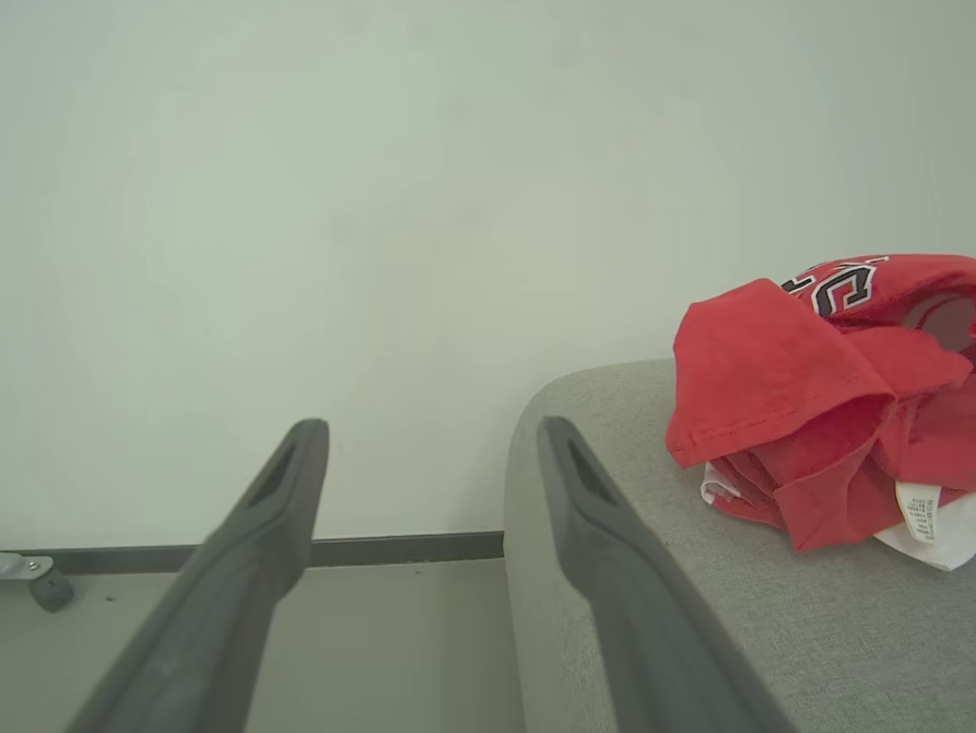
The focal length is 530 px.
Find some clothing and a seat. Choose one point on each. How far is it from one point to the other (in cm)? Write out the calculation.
Clothing: pixel (883, 402), depth ≈ 24.1 cm
Seat: pixel (905, 654), depth ≈ 24.1 cm
Gap across the image ≈ 12.0 cm
Depth gap = 24.1 − 24.1 = 0.0 cm
Distance = √(gap across the image² + depth gap²) = √(12.0² + 0.0²) = 12.0 cm
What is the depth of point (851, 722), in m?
0.22
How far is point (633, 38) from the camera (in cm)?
49.5
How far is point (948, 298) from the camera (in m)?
0.28
